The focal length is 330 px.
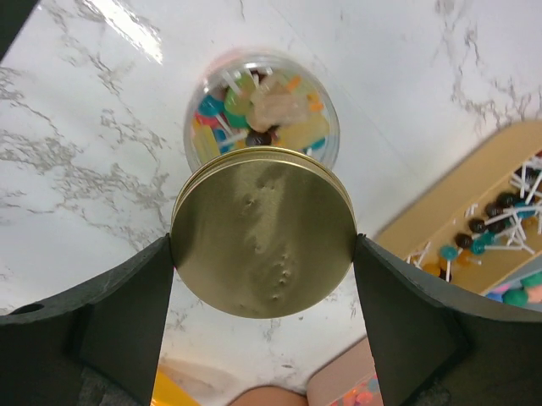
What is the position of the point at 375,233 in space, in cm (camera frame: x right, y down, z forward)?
(9.5, 2.6, 29.7)

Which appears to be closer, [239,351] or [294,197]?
[294,197]

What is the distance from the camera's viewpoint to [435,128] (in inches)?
9.97

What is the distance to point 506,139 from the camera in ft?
0.814

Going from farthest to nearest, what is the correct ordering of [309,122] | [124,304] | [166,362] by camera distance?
[166,362], [309,122], [124,304]

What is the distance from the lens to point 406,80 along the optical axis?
23.0cm

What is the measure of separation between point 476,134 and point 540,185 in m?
0.073

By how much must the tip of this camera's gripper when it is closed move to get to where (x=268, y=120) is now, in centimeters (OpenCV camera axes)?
(0.2, -6.6, 3.2)

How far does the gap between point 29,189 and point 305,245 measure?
8.06 inches

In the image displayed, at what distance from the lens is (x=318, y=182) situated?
13.3 centimetres

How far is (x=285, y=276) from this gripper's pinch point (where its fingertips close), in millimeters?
15

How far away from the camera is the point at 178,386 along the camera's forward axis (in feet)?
1.094

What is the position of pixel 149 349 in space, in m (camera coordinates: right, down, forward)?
(-0.041, 0.050, 0.113)

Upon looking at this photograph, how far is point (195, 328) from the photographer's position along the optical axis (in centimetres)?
32.6

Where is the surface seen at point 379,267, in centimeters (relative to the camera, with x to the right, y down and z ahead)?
(3.8, 2.2, 11.4)

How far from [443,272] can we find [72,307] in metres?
0.324

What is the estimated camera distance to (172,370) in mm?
353

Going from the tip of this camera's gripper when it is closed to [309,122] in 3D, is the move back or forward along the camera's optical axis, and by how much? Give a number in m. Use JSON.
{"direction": "forward", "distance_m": 0.034}

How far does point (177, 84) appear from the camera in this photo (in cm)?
21.0

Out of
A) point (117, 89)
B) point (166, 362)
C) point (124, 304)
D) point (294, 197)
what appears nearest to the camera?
point (124, 304)

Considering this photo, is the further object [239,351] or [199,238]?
[239,351]

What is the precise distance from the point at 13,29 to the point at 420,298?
23.9 centimetres

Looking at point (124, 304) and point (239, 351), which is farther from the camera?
point (239, 351)

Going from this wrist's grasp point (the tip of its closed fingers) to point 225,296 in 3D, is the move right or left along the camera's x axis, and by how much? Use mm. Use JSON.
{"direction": "left", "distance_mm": 19}

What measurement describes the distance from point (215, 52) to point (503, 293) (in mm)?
387

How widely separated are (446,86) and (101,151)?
24.8cm

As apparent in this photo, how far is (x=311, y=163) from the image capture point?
0.443 feet
